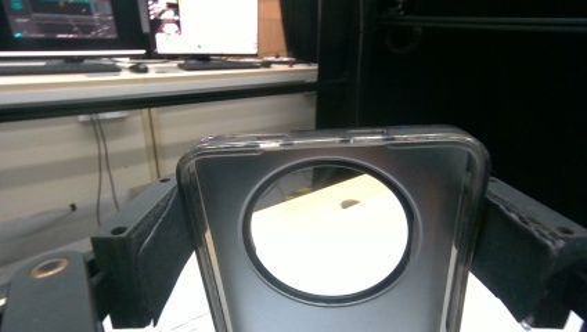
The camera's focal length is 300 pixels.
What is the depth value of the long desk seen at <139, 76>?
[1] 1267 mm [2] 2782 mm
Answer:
[1]
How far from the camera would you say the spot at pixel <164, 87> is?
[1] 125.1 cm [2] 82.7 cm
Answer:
[1]
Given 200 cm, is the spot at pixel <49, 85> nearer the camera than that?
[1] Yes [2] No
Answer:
[1]
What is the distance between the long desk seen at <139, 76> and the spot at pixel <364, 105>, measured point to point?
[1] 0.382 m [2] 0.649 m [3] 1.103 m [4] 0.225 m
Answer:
[3]
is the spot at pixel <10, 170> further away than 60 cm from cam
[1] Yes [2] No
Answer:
[1]
